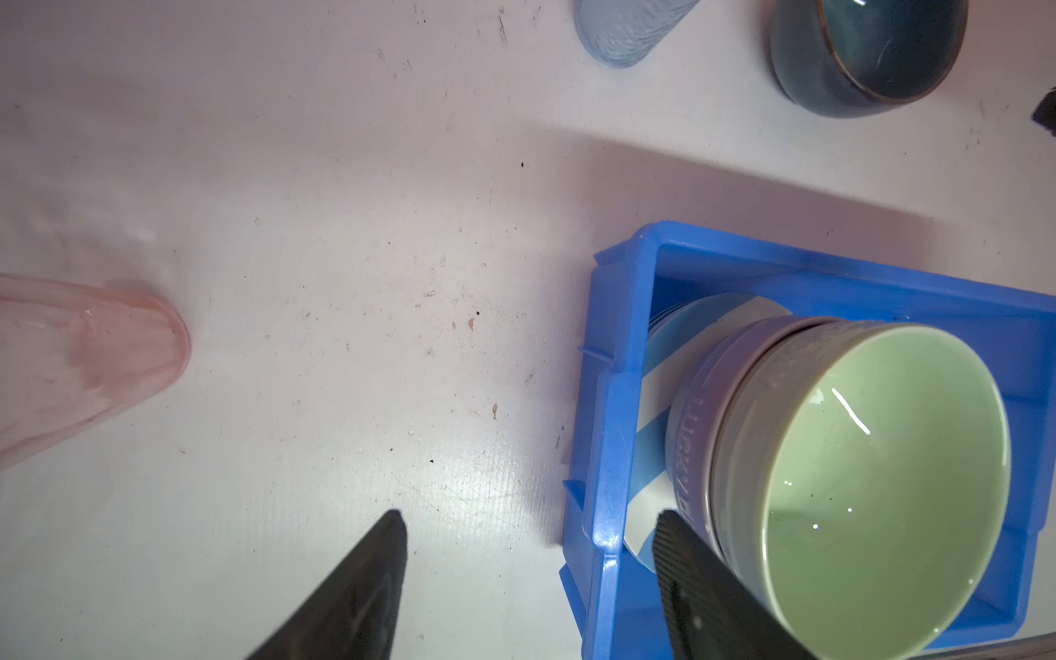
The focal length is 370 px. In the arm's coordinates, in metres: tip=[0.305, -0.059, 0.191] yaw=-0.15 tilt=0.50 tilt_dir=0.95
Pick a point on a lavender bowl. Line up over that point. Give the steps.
Lavender bowl: pixel (694, 411)
Spot straight below the gripper: (468, 392)
Error right in the picture ≈ 0.112 m
Error up in the picture ≈ 0.004 m
Picture right, in the arm's axes = (cos(yaw), sin(yaw)) = (cos(-0.15), sin(-0.15)) = (0.989, -0.149)
Picture up, in the arm's axes = (-sin(yaw), cos(yaw)) = (0.149, 0.989)
Move = error right × picture right + error up × picture up = 0.112 × (0.989, -0.149) + 0.004 × (0.149, 0.989) = (0.111, -0.013) m
Goal = tip + move = (0.305, -0.059) + (0.111, -0.013) = (0.416, -0.072) m
Length of the move = √(0.111² + (-0.013)²) = 0.112 m
Lined up before moving (within 0.02 m)? 0.112 ≥ 0.02, so no
